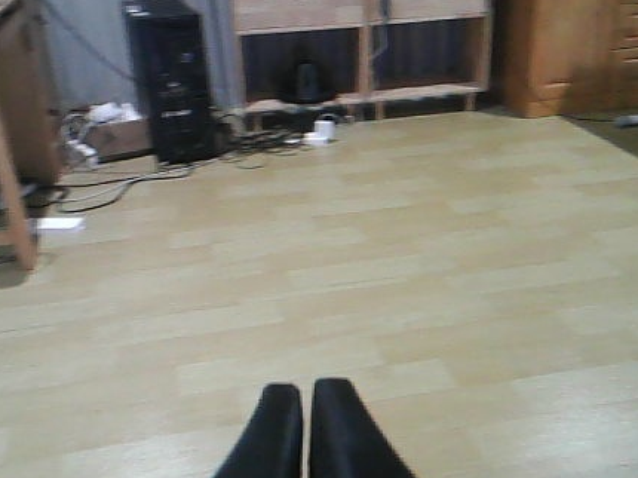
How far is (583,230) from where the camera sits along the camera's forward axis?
2.333 m

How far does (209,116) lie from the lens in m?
2.997

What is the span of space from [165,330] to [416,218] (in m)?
0.858

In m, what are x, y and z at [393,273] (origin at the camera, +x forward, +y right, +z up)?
(1.928, 0.198, -0.093)

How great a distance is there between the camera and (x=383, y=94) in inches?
136.69

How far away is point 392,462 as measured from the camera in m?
0.093

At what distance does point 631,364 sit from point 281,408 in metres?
1.767

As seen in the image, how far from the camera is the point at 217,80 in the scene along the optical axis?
11.008ft

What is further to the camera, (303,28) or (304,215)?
(303,28)

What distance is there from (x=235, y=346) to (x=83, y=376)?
335 mm

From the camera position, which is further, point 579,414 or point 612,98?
point 612,98

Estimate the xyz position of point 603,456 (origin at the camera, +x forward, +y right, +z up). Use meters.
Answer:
(1.421, 0.546, -0.419)

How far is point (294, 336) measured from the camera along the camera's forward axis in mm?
1687

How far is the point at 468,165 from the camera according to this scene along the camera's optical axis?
2.896 m

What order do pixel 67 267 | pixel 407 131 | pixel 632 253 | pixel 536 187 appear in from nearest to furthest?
pixel 67 267 → pixel 632 253 → pixel 536 187 → pixel 407 131

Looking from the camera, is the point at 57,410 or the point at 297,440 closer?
the point at 297,440

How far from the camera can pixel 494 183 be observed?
2.720 m

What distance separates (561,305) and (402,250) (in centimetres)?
43.9

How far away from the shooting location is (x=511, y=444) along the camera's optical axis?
1.452 meters

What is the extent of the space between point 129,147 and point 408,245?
5.072 ft

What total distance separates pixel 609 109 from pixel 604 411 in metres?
2.269

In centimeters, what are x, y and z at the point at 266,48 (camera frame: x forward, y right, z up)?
(336.0, -24.0, 87.3)

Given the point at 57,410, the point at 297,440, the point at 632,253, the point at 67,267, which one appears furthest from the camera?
the point at 632,253
